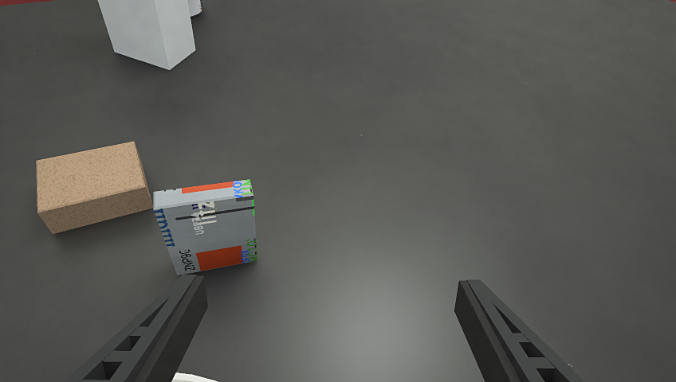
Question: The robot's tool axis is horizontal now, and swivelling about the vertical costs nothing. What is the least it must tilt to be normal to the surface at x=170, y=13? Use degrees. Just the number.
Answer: 0

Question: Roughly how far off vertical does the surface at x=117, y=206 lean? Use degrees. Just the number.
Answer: 0

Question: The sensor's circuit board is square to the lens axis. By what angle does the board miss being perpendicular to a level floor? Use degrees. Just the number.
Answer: 48

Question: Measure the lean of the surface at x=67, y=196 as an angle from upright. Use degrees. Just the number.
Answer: 90

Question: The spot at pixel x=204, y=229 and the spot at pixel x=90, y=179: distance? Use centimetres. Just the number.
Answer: 8.5

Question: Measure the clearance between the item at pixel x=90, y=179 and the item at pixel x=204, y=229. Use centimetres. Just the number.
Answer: 4.1

